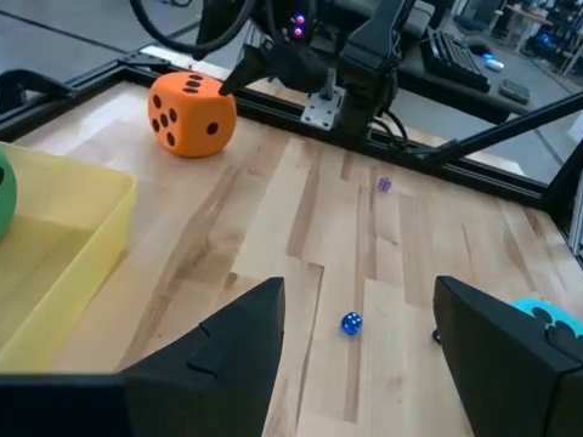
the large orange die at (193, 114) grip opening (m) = 0.11
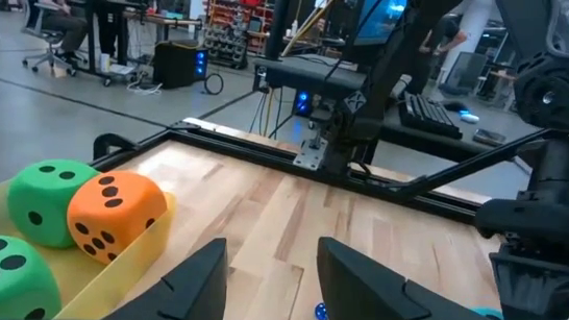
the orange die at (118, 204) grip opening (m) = 0.10
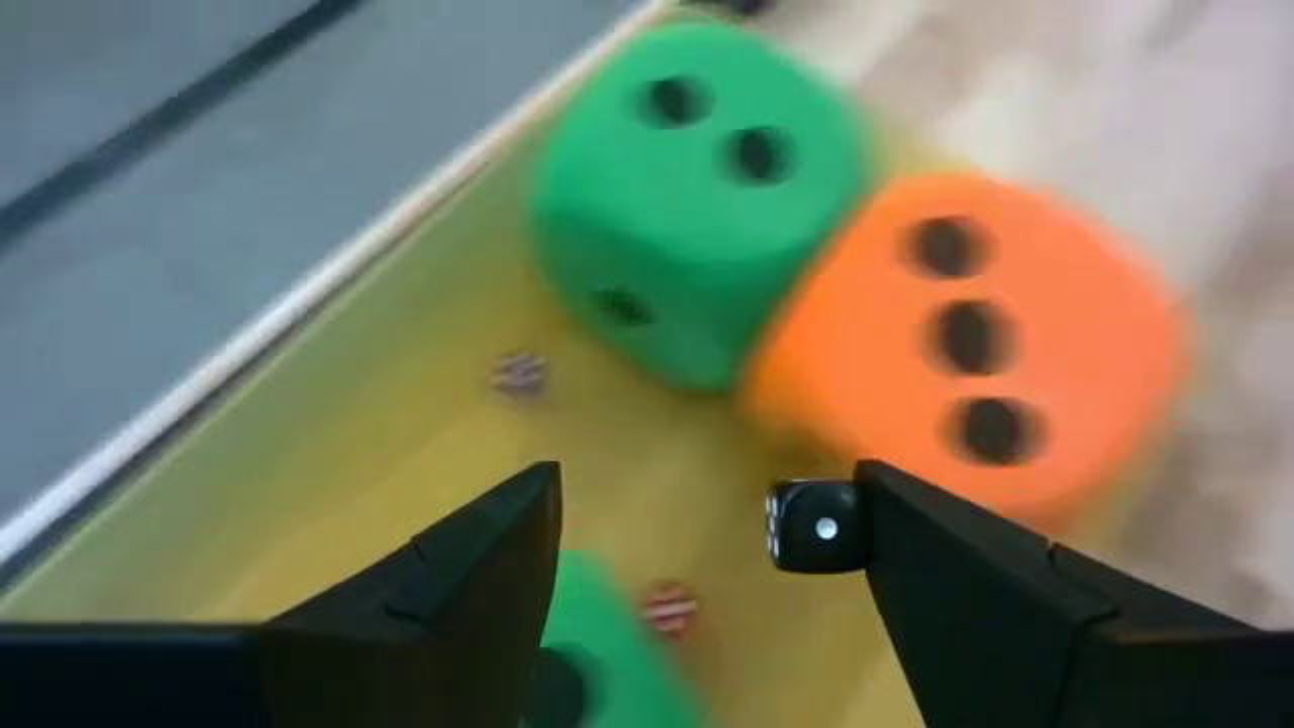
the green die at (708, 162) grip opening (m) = 0.08
